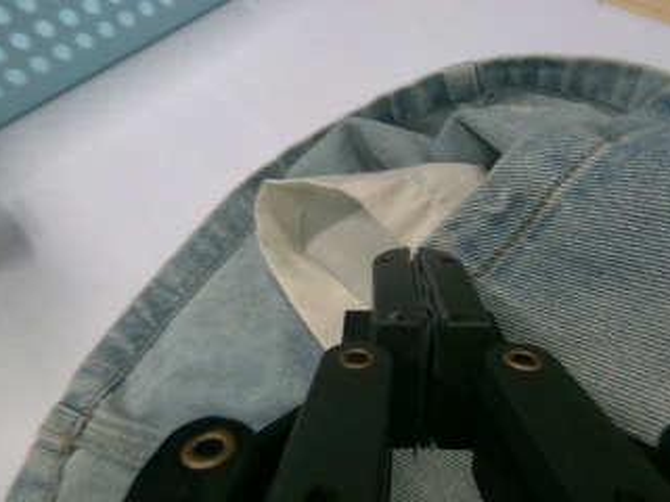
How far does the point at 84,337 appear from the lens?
204 mm

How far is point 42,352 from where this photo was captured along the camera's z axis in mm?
204

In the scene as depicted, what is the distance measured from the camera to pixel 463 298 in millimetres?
85

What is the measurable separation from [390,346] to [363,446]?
0.026m

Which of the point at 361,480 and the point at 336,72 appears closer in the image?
the point at 361,480

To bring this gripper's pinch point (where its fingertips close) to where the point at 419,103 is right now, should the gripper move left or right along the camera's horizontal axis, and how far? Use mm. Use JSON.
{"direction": "right", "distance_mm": 28}

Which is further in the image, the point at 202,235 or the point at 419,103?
the point at 419,103

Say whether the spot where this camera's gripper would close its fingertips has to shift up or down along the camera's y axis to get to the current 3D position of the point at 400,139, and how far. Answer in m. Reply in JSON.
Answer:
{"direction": "up", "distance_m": 0.058}

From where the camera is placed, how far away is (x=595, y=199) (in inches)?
4.67

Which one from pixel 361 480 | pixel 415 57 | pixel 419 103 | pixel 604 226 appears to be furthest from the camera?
pixel 415 57

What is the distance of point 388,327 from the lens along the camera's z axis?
0.078 meters

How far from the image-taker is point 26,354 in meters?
0.205

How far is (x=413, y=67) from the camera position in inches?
10.53

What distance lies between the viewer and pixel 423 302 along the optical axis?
0.291 feet

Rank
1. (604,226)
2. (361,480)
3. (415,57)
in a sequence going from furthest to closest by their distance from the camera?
(415,57) → (604,226) → (361,480)

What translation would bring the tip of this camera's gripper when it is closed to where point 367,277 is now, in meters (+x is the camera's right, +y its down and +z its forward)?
(-0.004, 0.003, 0.062)

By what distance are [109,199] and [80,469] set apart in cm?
13.5

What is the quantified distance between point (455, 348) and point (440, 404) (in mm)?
11

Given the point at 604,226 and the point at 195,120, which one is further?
the point at 195,120

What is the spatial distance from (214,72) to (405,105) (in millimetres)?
132

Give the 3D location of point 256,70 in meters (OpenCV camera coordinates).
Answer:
(-0.049, -0.114, 0.289)

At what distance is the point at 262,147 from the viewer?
9.84 inches

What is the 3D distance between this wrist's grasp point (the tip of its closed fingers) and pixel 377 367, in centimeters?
4.4

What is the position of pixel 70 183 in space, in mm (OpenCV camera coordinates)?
(-145, -37, 260)

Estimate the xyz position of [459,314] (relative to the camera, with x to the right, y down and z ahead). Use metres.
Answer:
(0.022, 0.011, 0.079)

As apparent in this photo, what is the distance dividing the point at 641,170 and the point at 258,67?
23.2cm

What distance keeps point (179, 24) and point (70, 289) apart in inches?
8.10
